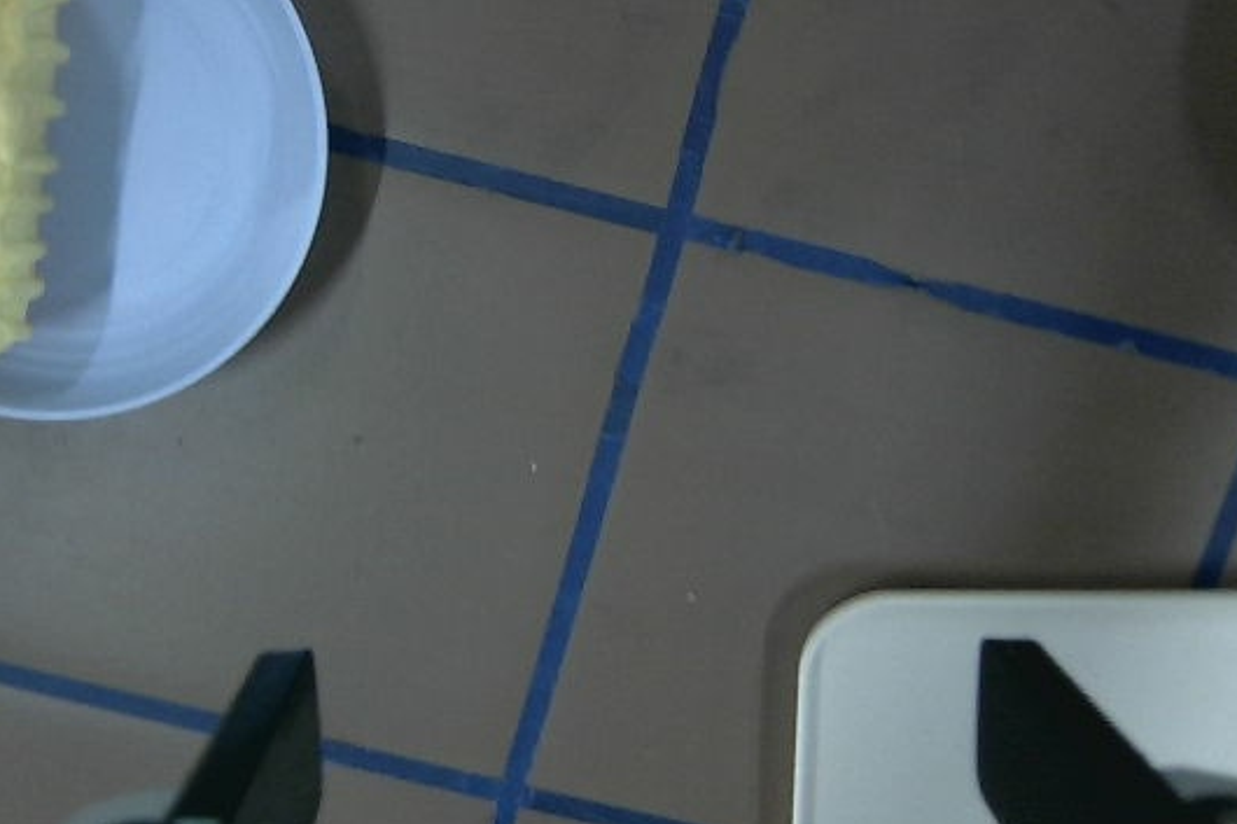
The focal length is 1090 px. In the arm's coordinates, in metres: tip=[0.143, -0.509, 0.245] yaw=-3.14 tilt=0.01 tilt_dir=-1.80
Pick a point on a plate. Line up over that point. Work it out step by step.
Plate: at (190, 138)
Going straight down, the gripper lands at: (592, 370)
Gap right in the picture: about -0.143 m
Gap up in the picture: about 0.087 m
Picture right, in the arm's axes = (cos(yaw), sin(yaw)) = (cos(-3.14), sin(-3.14)) = (-1.000, -0.002)
Picture up, in the arm's axes = (-sin(yaw), cos(yaw)) = (0.002, -1.000)
Move = gap right * picture right + gap up * picture up = -0.143 * (-1.000, -0.002) + 0.087 * (0.002, -1.000) = (0.143, -0.087) m
Goal = tip + move = (0.143, -0.509) + (0.143, -0.087) = (0.286, -0.596) m
Distance to move = sqrt(0.143^2 + (-0.087)^2) = 0.167 m
Lined up to begin with (within 0.02 m)? 0.167 >= 0.02, so no
